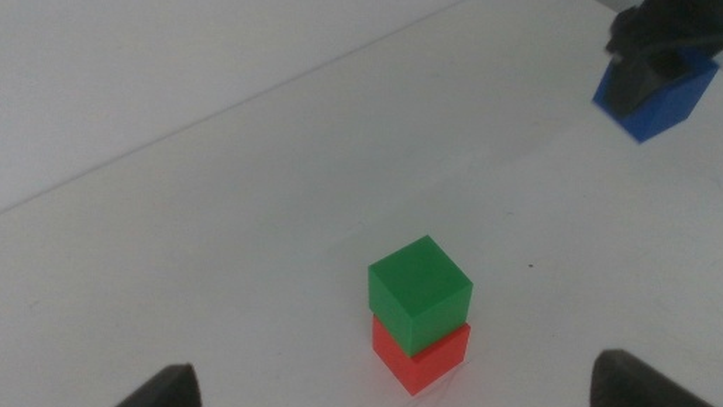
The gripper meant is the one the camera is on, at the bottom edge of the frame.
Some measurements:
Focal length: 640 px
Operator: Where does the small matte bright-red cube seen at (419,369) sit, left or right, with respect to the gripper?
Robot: right
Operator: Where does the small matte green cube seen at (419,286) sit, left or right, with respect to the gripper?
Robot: right
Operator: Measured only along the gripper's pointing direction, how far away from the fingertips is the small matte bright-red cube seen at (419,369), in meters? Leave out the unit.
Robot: 0.281
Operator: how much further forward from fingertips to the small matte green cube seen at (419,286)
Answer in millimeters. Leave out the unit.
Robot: 266
